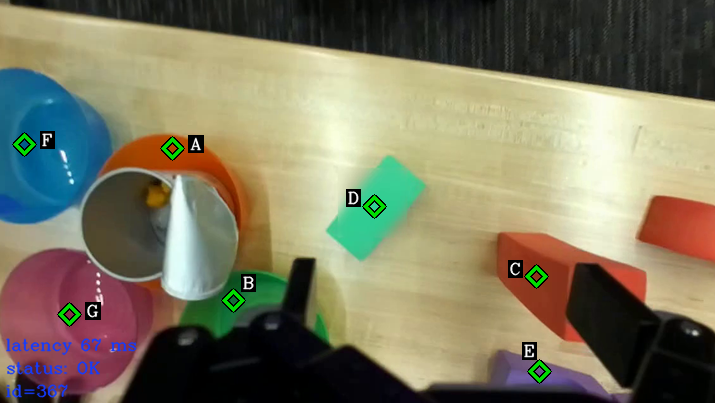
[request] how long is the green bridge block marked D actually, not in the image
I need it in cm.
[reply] The actual length of the green bridge block marked D is close to 7.3 cm.
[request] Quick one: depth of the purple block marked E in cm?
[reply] The estimated depth of the purple block marked E from the camera is 34.8 cm.
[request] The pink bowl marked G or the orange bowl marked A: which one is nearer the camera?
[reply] Comparing the pink bowl marked G with the orange bowl marked A, the nearer to the camera is the orange bowl.
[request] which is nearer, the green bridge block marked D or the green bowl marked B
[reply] From the camera's viewpoint, the closer of the green bridge block marked D and the green bowl marked B is the green bridge block.
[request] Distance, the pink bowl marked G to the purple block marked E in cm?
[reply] The 3D distance between the pink bowl marked G and the purple block marked E comes to 39.9 cm.
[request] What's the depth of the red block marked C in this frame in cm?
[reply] From the lens, the red block marked C is about 27.0 cm away.
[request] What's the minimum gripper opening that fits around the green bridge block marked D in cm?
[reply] The green bridge block marked D is roughly 3.9 cm across.
